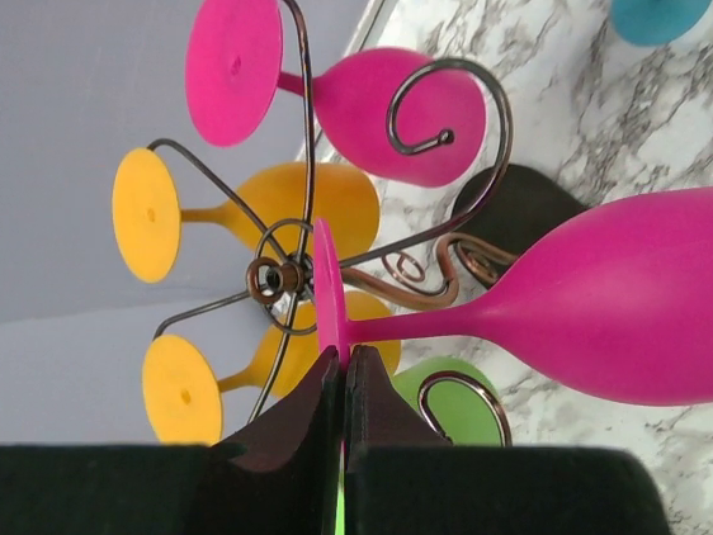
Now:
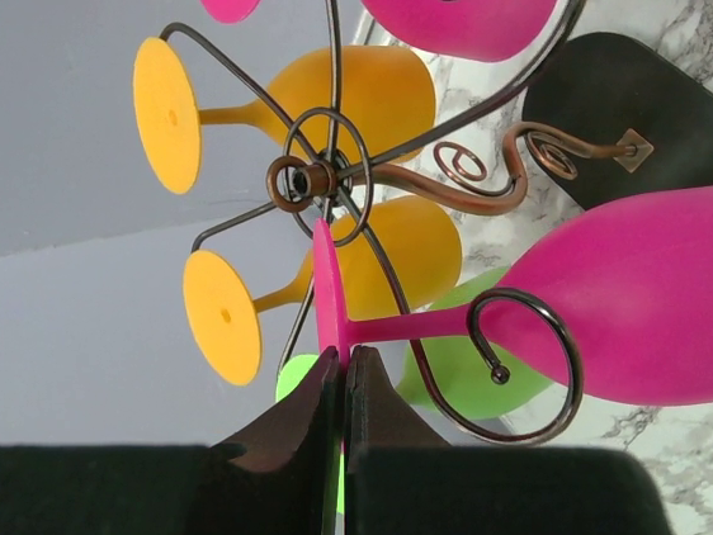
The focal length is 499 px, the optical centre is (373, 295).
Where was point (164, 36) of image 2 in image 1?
[151, 147]
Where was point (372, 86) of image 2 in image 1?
[327, 198]
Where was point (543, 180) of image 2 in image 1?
[469, 281]
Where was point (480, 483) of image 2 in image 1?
on the gripper
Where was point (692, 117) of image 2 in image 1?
hidden
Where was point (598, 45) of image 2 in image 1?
[511, 174]
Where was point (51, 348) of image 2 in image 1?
out of view
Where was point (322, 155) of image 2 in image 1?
[292, 257]
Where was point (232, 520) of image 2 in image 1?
on the gripper
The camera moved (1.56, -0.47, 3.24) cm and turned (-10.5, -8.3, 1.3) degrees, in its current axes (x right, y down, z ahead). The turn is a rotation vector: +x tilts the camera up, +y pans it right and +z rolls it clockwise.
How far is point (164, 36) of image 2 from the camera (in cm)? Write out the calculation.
Same point in image 1: (151, 147)
Lens distortion: small
Without the rotation = (151, 147) rotated by (10.5, 8.3, -1.3) degrees = (216, 56)
Shift in x = 216 − 164 = 52 px
Pixels from centre = 216 − 373 = -157 px
Depth = (focal length × move right − pixels from centre × move ahead) ÷ shift = (499 × 1.56 − (-157) × 3.24) ÷ 52 = (778.44 − (-508.68)) ÷ 52 = 1287.12 ÷ 52 = 24.8 cm
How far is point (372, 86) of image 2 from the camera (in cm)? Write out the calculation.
Same point in image 1: (327, 198)
Lens distortion: small
Without the rotation = (327, 198) rotated by (10.5, 8.3, -1.3) degrees = (396, 99)
Shift in x = 396 − 372 = 24 px
Pixels from centre = 396 − 373 = 23 px
Depth = (focal length × move right − pixels from centre × move ahead) ÷ shift = (499 × 1.56 − 23 × 3.24) ÷ 24 = (778.44 − 74.52) ÷ 24 = 703.92 ÷ 24 = 29.3 cm
